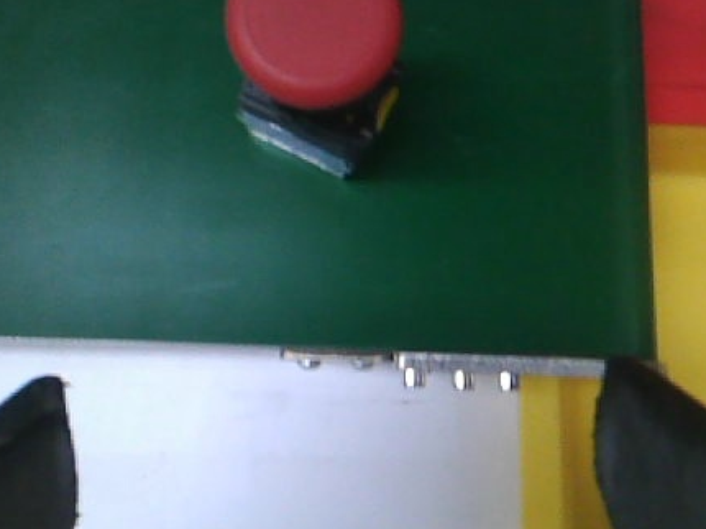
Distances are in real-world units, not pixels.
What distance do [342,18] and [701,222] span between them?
0.656 feet

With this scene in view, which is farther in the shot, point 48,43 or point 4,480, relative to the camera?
point 48,43

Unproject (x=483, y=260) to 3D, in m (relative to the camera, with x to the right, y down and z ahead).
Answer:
(0.039, -0.001, 0.242)

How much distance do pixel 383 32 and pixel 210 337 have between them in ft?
0.349

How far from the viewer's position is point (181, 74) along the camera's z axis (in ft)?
0.798

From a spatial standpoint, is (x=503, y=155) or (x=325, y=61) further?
(x=503, y=155)

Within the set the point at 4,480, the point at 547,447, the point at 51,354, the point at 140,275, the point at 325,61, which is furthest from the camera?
the point at 51,354

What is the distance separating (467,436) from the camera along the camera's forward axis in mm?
305

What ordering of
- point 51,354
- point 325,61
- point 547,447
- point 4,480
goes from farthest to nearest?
point 51,354 → point 547,447 → point 325,61 → point 4,480

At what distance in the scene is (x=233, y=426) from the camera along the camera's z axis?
30.1 cm

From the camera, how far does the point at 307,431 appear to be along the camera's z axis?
303 mm

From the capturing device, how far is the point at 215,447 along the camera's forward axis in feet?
0.985

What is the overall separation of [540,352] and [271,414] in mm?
109

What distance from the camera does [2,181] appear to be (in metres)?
0.237

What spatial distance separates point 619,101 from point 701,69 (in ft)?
0.303

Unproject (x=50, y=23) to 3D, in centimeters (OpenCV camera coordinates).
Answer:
(-9.3, -7.4, 24.3)

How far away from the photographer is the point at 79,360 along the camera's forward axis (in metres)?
0.301

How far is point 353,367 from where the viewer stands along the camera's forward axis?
30.6 centimetres

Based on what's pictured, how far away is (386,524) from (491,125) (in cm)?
14.9

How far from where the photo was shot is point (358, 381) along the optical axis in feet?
1.003

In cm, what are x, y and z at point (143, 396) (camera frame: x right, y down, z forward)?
(-7.7, 4.9, 30.1)

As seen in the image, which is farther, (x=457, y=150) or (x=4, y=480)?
(x=457, y=150)

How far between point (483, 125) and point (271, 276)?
0.260 ft
